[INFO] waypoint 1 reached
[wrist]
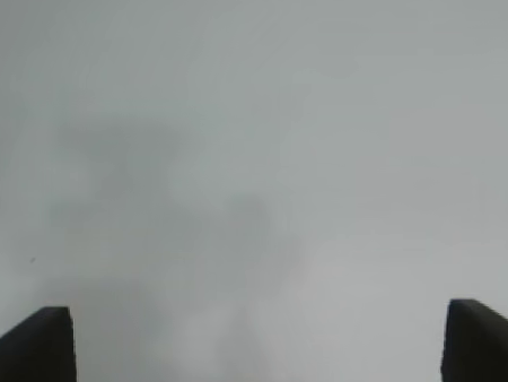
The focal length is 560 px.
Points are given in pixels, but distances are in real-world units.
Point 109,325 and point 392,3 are 34.2cm apart.
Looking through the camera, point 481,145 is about 40.3cm away.
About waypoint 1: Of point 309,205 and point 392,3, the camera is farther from point 392,3.
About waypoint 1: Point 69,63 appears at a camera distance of 45.6cm.
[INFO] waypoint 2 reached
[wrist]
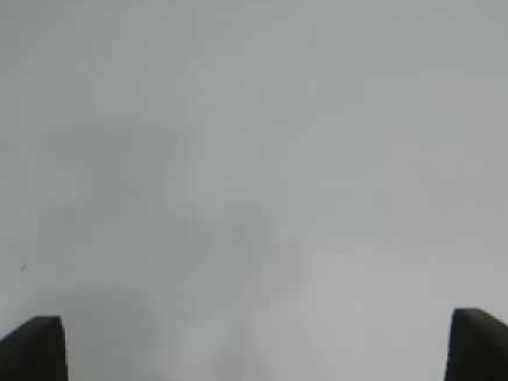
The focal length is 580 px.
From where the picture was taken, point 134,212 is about 38.8cm away.
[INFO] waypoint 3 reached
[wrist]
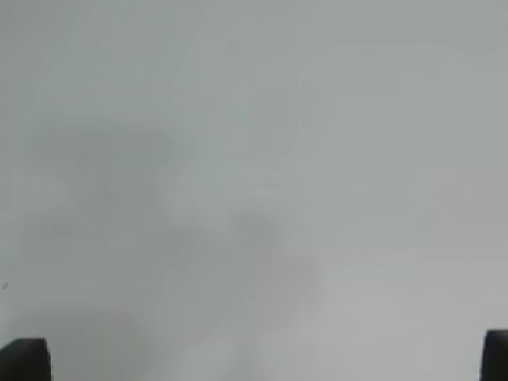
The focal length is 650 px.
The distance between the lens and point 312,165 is 40.5cm.
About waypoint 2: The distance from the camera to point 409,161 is 40.2cm.
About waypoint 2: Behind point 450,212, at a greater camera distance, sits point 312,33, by 8.5cm.
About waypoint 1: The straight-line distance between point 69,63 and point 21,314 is 20.8cm.
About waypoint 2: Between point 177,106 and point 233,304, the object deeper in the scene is point 177,106.
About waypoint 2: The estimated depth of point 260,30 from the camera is 46.9cm.
